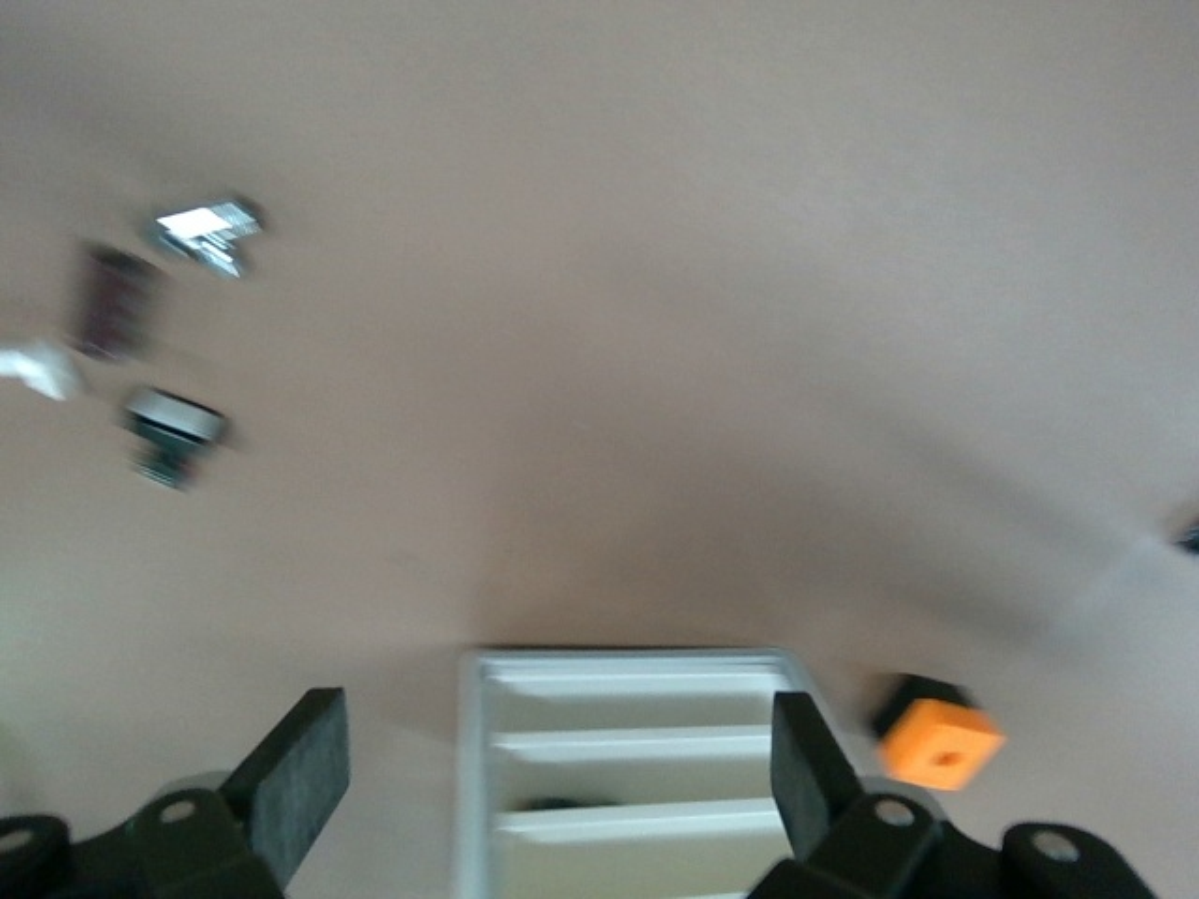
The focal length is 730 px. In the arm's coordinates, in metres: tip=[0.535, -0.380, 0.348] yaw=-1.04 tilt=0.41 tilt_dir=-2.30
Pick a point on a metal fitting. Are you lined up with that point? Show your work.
Metal fitting: at (207, 229)
Going straight down, the gripper lands at: (516, 308)
Offset right in the picture ~ -0.173 m
Offset up in the picture ~ 0.062 m
Picture right, in the arm's axes = (cos(yaw), sin(yaw)) = (cos(-1.04), sin(-1.04)) = (0.506, -0.862)
Picture up, in the arm's axes = (-sin(yaw), cos(yaw)) = (0.862, 0.506)
Move = offset right * picture right + offset up * picture up = -0.173 * (0.506, -0.862) + 0.062 * (0.862, 0.506) = (-0.034, 0.180) m
Target = tip + move = (0.535, -0.380) + (-0.034, 0.180) = (0.501, -0.200) m
Distance to move = sqrt((-0.034)**2 + 0.180**2) = 0.183 m
Lined up (within 0.02 m)? 0.183 >= 0.02, so no
